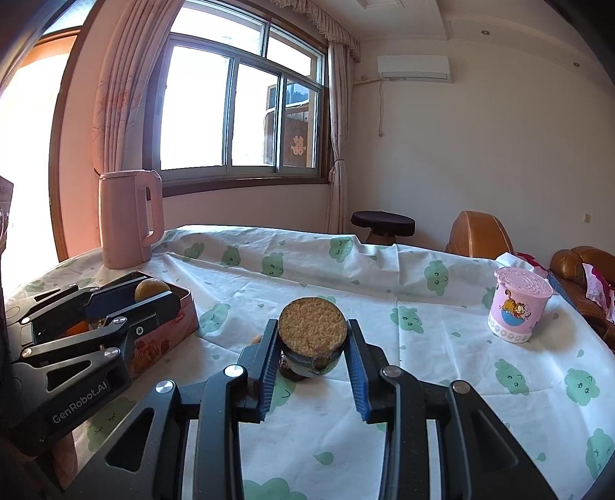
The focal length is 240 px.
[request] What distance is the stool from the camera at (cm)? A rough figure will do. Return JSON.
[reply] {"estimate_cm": 193}
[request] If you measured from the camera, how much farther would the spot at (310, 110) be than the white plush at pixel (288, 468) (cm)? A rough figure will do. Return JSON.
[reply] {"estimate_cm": null}
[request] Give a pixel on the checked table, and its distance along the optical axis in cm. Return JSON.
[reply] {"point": null, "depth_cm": null}
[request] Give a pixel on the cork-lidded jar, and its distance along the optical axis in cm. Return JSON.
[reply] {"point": [311, 331], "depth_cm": 10}
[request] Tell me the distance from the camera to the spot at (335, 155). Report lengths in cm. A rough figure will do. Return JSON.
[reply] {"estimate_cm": 219}
